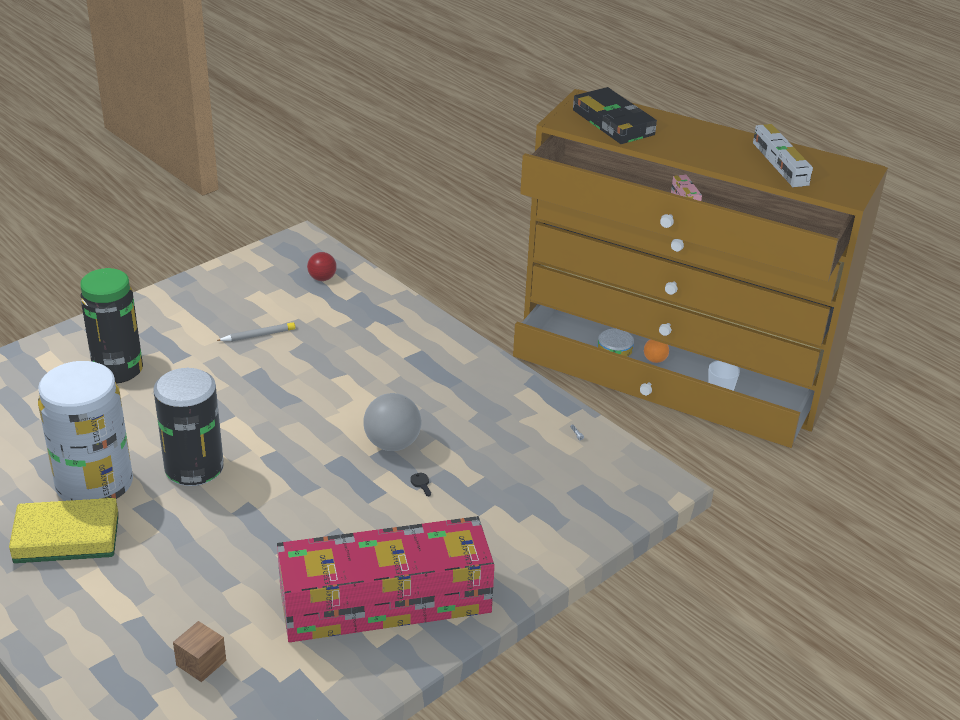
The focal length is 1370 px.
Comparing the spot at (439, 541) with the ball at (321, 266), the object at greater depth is the ball at (321, 266).
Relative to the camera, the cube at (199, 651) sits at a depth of 4.3 ft.
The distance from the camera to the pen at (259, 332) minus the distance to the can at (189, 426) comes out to 0.9 ft.
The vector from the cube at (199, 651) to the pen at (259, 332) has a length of 1.8 ft.
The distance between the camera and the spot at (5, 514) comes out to 4.9 ft.
